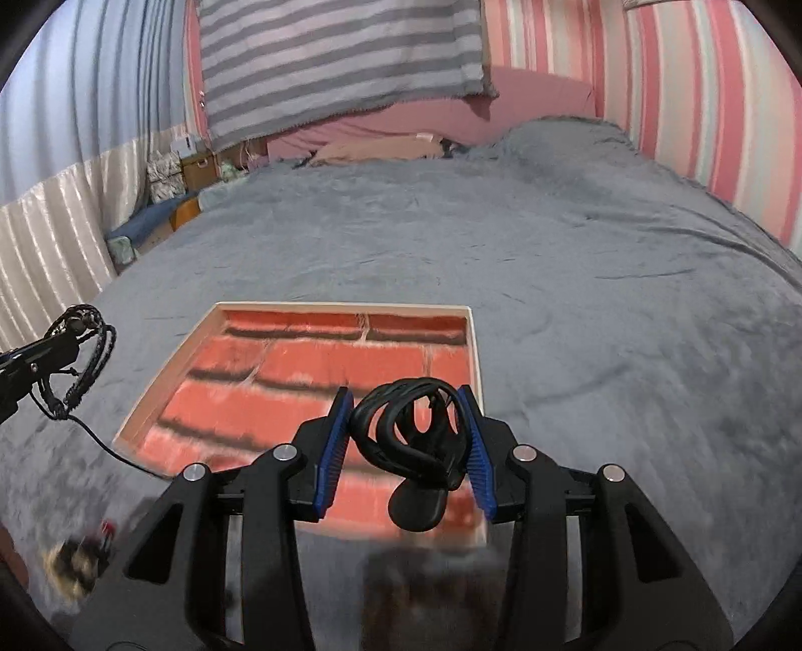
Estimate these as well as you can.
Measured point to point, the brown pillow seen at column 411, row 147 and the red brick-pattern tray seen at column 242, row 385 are 147.0 centimeters apart.
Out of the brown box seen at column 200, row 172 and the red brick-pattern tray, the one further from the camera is the brown box.
